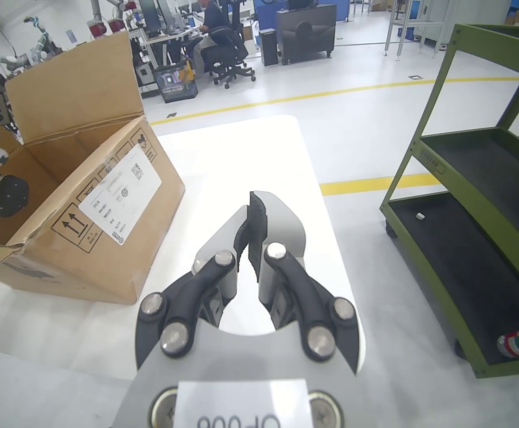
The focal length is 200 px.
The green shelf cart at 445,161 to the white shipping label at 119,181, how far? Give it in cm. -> 77.6 cm
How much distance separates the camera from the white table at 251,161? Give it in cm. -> 43.8 cm
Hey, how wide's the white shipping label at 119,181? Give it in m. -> 0.070 m
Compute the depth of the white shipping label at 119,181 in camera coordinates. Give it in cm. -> 24.8 cm
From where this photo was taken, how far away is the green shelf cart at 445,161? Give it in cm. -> 51.1 cm
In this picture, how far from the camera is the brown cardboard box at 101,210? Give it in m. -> 0.220 m
